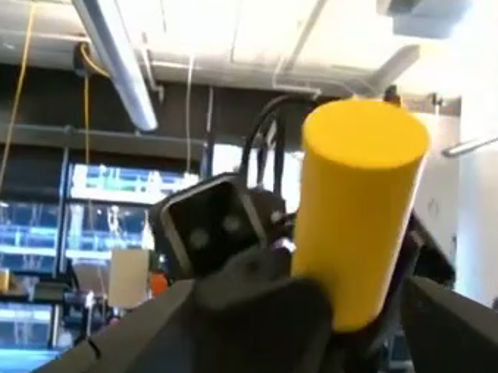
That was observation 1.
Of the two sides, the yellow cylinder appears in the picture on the right.
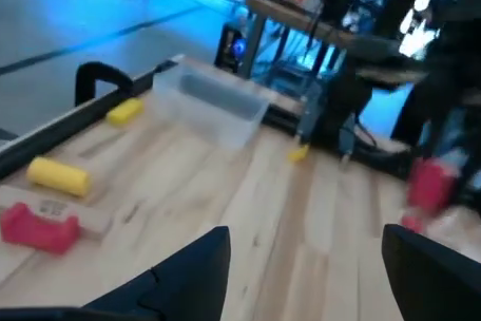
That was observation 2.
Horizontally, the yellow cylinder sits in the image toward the left.
